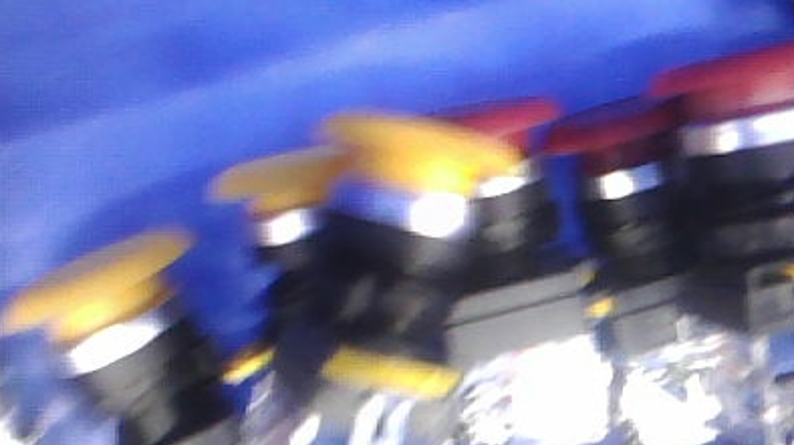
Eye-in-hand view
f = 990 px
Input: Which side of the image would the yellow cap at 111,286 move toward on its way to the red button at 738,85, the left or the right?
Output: right
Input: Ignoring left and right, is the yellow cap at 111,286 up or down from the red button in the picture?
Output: down
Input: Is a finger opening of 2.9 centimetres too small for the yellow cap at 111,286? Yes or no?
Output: no
